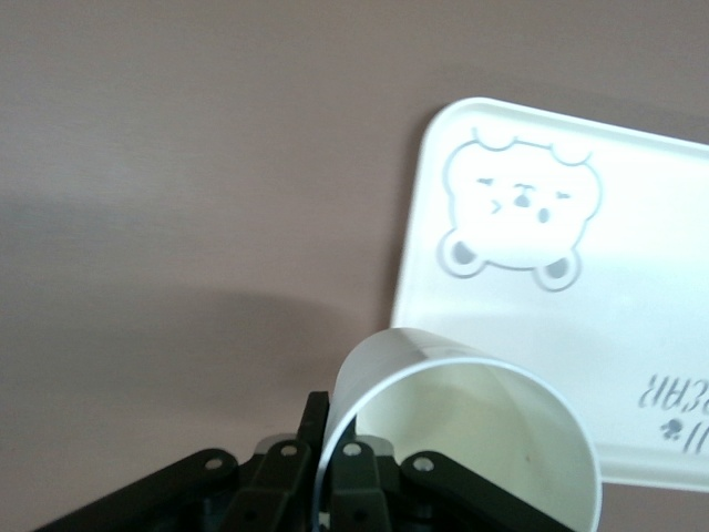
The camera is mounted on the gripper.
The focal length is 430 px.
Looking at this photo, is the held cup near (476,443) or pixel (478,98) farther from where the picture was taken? pixel (478,98)
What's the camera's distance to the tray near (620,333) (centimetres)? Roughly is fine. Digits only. 28
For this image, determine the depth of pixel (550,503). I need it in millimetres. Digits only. 143
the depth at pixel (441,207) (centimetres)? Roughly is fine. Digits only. 26
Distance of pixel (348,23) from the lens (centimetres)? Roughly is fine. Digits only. 24
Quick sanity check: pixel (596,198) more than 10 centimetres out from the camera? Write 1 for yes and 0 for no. 1
